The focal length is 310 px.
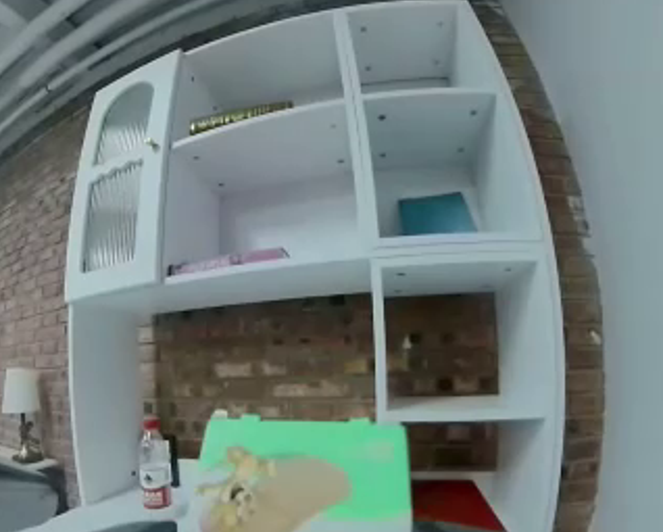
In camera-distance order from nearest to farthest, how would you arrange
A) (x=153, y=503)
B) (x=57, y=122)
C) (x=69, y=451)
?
(x=153, y=503), (x=69, y=451), (x=57, y=122)

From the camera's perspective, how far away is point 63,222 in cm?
114.6

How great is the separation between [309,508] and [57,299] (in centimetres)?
149.0

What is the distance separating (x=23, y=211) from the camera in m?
1.261

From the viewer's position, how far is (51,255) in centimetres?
111.4

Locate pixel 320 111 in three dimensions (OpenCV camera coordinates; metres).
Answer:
(-0.017, -0.314, 0.653)

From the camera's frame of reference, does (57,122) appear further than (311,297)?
Yes

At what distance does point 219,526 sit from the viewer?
6.4 cm

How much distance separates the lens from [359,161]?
59.5 centimetres

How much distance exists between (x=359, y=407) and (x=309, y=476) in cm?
73.7

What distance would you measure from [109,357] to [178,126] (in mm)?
625

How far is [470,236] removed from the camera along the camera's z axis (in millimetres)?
523

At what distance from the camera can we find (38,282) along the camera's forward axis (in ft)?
3.594

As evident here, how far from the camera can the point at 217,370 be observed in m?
0.834

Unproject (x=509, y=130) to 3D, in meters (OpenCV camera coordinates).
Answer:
(0.334, -0.269, 0.586)

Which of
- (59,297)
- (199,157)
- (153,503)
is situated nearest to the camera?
(153,503)

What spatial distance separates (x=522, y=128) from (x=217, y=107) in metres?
0.827

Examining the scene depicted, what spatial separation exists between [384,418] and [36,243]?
1683mm

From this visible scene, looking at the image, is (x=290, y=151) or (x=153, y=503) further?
(x=290, y=151)

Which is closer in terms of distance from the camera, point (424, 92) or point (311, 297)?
point (424, 92)

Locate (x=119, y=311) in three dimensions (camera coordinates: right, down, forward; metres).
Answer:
(-0.601, 0.099, 0.779)

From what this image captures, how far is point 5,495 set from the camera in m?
0.080

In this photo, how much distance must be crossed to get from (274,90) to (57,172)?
3.848 feet
